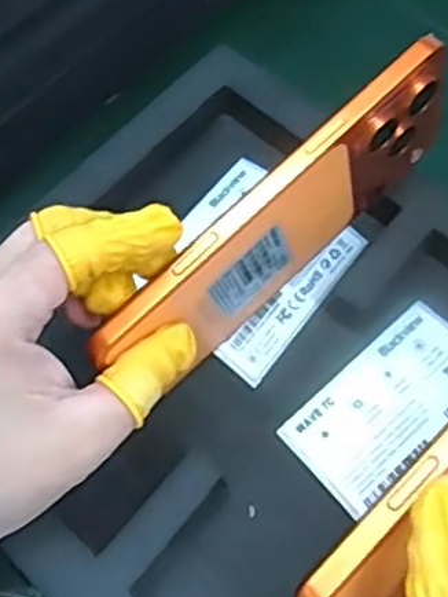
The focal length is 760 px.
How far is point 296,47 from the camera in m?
0.406

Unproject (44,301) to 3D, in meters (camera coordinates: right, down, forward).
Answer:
(-0.053, 0.001, 0.228)

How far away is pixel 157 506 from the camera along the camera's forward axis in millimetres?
282

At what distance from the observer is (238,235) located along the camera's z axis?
25.5cm

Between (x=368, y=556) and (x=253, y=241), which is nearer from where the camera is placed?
(x=368, y=556)

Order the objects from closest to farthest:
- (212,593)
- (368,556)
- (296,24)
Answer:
(368,556) < (212,593) < (296,24)

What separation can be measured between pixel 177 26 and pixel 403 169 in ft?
0.483

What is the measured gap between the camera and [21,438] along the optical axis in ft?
0.762

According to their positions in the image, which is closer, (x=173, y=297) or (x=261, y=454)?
(x=173, y=297)

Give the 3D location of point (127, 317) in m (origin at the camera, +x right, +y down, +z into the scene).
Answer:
(-0.031, 0.006, 0.250)

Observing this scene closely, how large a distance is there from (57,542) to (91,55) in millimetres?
212

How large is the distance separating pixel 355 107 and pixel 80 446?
0.464 ft

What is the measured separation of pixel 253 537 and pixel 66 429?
0.097 m

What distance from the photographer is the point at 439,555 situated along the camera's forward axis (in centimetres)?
20.7

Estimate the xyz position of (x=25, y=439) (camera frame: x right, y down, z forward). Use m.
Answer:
(-0.059, 0.041, 0.233)

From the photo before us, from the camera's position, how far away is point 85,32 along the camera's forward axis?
336 mm

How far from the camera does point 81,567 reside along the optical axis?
27.5 centimetres

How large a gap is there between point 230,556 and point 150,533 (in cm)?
3.6

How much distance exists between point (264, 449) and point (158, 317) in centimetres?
8.1

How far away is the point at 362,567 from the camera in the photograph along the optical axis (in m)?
0.226

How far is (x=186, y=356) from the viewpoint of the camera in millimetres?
261

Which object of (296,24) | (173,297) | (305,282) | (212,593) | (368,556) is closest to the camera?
(368,556)

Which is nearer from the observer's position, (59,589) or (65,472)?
(65,472)
